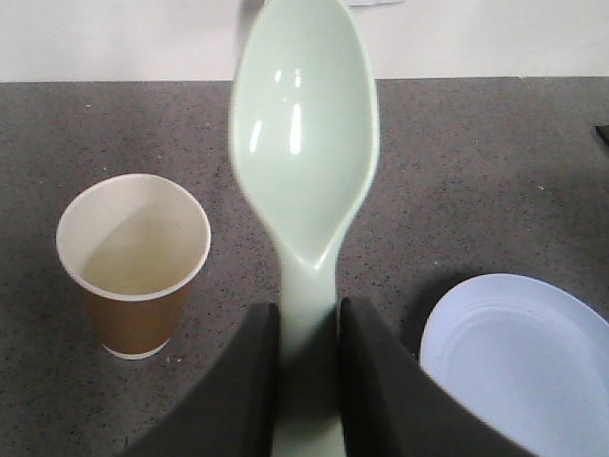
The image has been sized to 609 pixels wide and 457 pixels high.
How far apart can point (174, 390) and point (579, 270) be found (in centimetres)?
42.3

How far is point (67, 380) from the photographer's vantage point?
1.293ft

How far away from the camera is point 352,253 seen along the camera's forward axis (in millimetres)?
515

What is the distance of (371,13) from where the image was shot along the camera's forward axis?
58.8 centimetres

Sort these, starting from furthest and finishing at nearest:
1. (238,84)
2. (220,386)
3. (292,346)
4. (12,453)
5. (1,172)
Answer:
(1,172), (12,453), (238,84), (292,346), (220,386)

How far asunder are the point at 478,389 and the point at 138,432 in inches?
10.51

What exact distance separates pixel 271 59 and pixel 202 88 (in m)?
0.481

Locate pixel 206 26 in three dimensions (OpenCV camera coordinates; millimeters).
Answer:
(-98, -204, 542)

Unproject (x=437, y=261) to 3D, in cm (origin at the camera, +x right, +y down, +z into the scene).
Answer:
(13.0, 3.2, 53.4)

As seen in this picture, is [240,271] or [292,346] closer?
[292,346]

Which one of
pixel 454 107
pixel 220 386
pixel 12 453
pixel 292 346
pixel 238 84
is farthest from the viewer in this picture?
pixel 454 107

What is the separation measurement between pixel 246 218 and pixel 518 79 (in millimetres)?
469

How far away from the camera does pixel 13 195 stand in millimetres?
466

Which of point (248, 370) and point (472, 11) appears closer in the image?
point (248, 370)

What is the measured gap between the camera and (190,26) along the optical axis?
53.8 centimetres

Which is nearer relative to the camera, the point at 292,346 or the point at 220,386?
the point at 220,386

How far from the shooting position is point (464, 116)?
2.214 feet

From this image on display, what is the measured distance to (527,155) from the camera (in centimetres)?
66.3

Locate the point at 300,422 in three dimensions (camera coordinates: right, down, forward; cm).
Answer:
(-0.1, 3.7, 10.6)

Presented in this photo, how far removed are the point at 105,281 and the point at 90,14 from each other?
0.263 meters

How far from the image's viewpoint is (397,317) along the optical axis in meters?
0.486

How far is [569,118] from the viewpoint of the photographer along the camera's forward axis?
72.5 cm

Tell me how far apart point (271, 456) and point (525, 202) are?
1.886 ft
